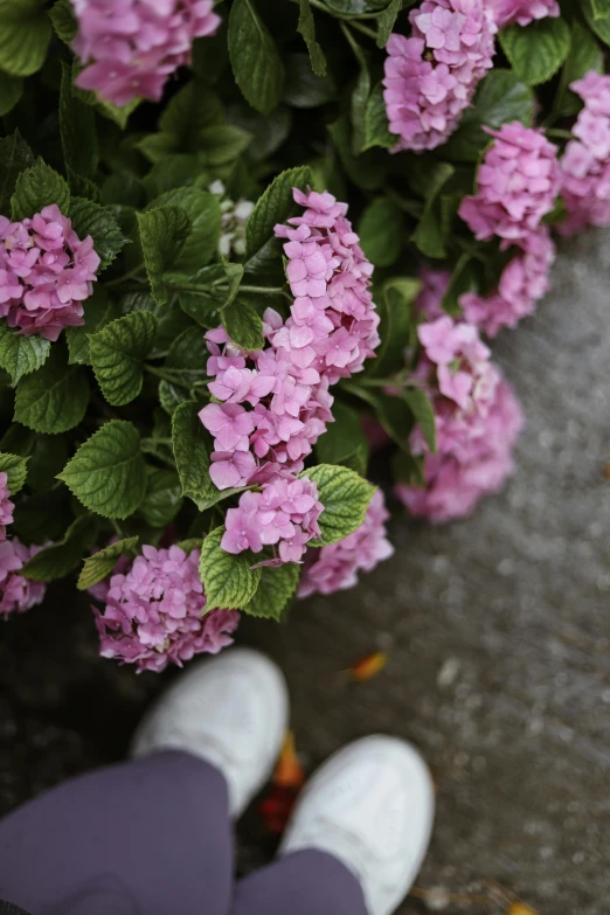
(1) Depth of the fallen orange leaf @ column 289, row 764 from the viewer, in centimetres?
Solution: 87.4 cm
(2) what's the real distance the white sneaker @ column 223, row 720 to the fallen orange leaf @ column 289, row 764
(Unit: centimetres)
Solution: 6.9 cm
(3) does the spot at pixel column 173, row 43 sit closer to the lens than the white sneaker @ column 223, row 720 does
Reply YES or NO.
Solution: YES
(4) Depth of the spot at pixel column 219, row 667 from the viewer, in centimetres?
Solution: 85.8 cm
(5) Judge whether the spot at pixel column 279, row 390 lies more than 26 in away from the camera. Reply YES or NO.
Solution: NO
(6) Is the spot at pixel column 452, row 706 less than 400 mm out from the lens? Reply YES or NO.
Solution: NO
